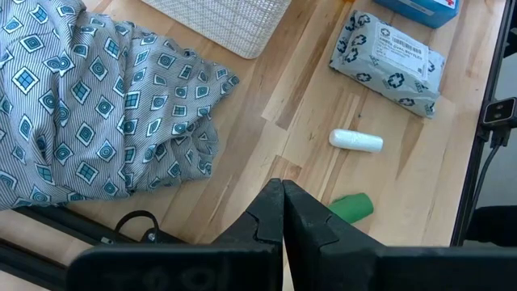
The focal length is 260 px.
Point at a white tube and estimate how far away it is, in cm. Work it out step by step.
Pixel: (345, 138)
Edge pixels: (330, 136), (382, 145)
Size in the image = √((382 − 330)² + (145 − 136)²) = 53 px
True size ≈ 8.2 cm
Distance = focal length × true size ÷ size in the image = 260 × 8.2 ÷ 53 = 40.2 cm
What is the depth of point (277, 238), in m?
0.064
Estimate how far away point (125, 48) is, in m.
0.289
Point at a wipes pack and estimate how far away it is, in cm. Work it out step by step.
Pixel: (388, 61)
Edge pixels: (340, 34), (438, 88)
Size in the image = √((438 − 340)² + (88 − 34)²) = 112 px
True size ≈ 17.8 cm
Distance = focal length × true size ÷ size in the image = 260 × 17.8 ÷ 112 = 41.3 cm
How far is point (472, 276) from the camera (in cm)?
3.7
